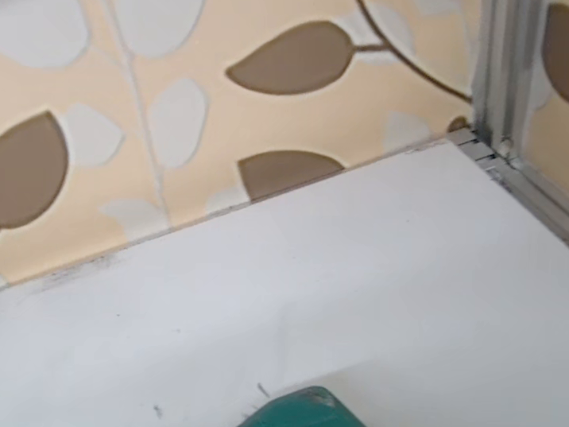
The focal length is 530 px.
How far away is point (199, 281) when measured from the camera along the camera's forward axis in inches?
17.38

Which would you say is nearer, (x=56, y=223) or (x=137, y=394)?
(x=137, y=394)

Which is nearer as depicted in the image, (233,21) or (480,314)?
(480,314)

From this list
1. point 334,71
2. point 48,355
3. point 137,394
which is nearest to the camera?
point 137,394

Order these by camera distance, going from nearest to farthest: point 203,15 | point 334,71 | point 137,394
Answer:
point 137,394 < point 203,15 < point 334,71

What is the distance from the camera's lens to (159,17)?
45.9 centimetres

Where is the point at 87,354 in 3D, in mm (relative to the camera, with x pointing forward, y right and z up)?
(391, -155, -102)

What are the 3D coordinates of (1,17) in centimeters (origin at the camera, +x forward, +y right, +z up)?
(41.2, -22.0, 14.0)

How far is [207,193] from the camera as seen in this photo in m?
0.54

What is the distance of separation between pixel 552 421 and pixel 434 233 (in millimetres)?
166

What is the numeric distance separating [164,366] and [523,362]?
0.756ft

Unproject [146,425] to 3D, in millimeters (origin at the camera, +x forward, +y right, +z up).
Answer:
(329, -91, -131)

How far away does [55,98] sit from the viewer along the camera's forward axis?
45.1cm

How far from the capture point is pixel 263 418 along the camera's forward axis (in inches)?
10.31

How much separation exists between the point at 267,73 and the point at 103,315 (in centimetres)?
25.0

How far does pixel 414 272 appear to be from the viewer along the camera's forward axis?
1.339ft

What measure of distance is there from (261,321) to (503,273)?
17.0 centimetres

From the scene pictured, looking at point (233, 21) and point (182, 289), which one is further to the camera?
point (233, 21)

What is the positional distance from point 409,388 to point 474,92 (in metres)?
0.32

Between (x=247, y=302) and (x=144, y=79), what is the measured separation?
206 millimetres

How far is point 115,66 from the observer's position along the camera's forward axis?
46.1 cm

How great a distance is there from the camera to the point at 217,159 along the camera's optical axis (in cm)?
53.1

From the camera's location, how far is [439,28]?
1.762 feet
